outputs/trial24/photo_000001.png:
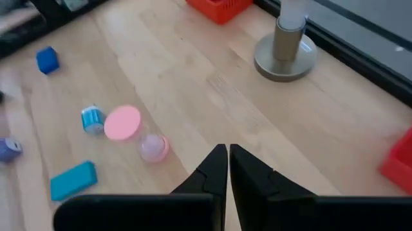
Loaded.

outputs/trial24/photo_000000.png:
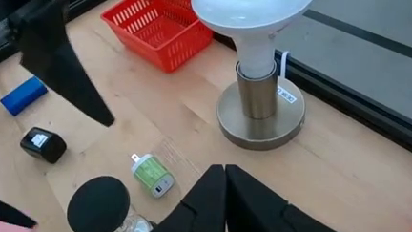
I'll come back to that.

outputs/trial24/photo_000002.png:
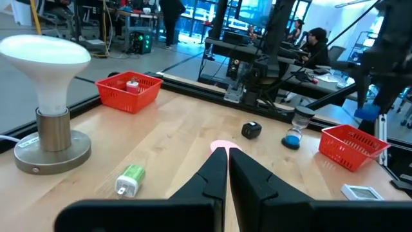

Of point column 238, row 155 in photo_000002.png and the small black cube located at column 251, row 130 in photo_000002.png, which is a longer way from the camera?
The small black cube located at column 251, row 130 in photo_000002.png.
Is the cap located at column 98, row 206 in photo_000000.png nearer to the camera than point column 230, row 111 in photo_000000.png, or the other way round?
The cap located at column 98, row 206 in photo_000000.png.
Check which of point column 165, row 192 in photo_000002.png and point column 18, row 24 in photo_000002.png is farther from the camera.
Point column 18, row 24 in photo_000002.png.
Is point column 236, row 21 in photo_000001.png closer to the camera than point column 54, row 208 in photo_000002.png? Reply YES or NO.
NO.
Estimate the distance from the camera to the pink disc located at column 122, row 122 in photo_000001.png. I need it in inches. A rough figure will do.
Roughly 9 in.
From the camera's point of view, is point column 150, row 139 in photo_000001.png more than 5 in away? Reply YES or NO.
YES.
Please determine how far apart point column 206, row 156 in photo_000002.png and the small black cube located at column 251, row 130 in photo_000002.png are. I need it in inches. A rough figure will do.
Roughly 6 in.
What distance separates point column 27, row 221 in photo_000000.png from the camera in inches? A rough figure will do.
Roughly 6 in.
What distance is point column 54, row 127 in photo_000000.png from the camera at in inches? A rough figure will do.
Roughly 16 in.
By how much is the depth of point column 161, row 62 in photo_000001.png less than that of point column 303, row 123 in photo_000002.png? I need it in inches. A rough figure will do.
4 in.
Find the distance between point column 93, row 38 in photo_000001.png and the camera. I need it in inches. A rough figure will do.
Roughly 19 in.
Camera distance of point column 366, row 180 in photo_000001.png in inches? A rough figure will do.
Roughly 10 in.
